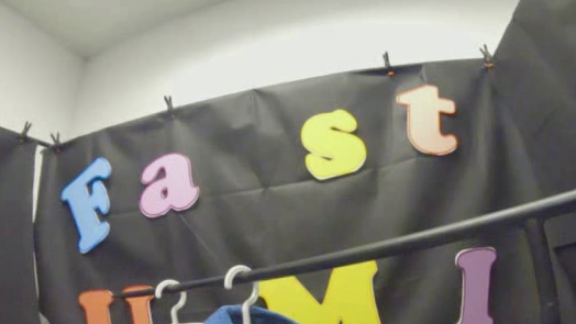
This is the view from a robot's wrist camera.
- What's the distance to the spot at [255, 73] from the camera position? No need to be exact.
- 1903 mm
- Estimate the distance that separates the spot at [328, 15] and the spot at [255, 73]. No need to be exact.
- 666 mm
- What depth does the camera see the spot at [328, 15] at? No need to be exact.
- 2053 mm
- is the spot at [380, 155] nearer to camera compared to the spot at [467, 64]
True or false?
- true
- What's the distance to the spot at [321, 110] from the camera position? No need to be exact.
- 1138 mm
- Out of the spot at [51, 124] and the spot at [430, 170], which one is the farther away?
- the spot at [51, 124]
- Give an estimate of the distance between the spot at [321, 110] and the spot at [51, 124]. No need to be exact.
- 1806 mm
